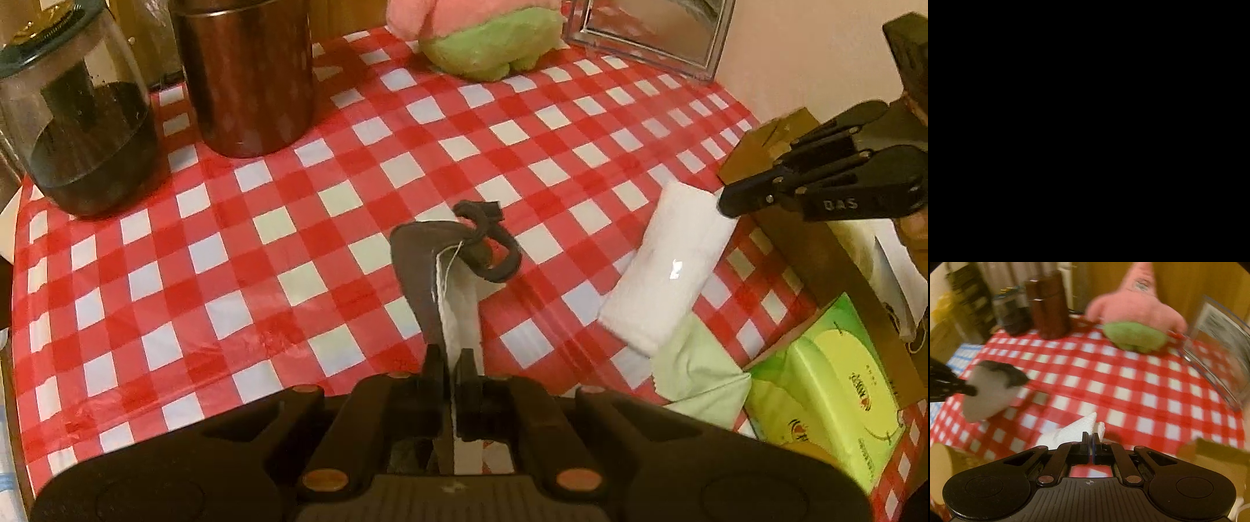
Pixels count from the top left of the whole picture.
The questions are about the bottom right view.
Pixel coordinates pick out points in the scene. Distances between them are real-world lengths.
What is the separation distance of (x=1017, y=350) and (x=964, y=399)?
0.245m

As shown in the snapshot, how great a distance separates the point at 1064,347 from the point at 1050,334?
64 mm

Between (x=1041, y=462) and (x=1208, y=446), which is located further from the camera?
(x=1208, y=446)

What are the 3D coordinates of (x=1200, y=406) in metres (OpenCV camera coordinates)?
(0.228, 0.014, 0.245)

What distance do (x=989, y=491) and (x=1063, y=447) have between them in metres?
0.057

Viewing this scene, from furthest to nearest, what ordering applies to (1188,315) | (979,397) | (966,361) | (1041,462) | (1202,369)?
(966,361) → (1188,315) → (1202,369) → (979,397) → (1041,462)

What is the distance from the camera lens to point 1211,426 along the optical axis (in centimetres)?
22.0

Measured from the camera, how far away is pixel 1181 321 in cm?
26.5

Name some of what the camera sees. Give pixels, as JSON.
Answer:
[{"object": "folded white paper towel", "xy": [1074, 432]}]

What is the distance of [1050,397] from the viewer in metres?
0.292

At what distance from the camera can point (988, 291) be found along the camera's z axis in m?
1.242

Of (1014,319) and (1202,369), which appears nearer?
(1202,369)

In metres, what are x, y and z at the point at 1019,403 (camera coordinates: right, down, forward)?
(-0.149, 0.007, 0.294)

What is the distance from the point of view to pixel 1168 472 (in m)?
0.056

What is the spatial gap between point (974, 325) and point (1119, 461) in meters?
2.187

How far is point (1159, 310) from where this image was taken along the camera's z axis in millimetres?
244

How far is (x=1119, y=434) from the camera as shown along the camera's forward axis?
23.9 centimetres

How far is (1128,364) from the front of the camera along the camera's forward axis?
0.314 m
